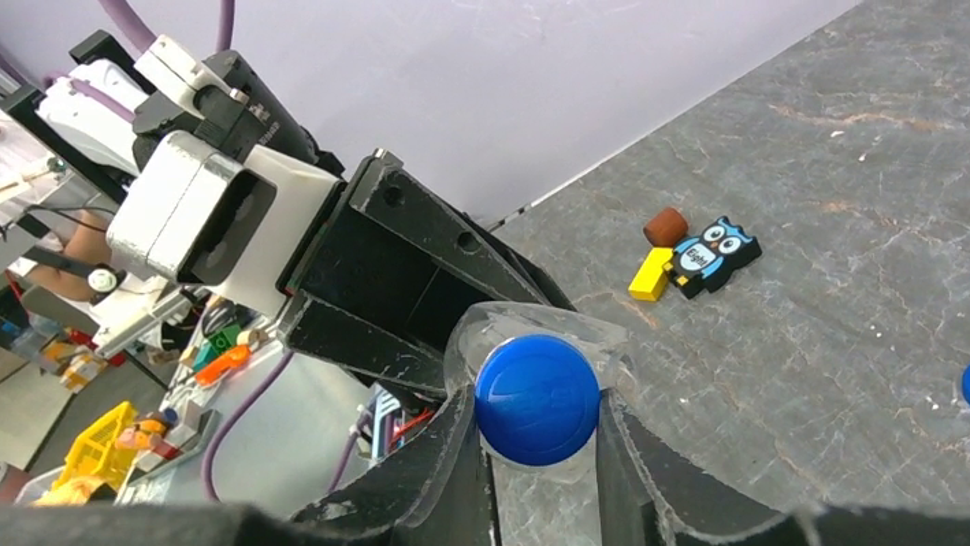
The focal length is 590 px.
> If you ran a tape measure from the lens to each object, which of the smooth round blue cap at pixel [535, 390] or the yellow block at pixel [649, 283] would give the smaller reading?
the smooth round blue cap
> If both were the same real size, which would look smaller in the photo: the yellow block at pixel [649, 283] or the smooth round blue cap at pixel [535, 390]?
the yellow block
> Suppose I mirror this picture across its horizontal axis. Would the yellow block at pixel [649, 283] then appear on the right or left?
right
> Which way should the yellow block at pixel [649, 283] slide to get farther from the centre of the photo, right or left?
right
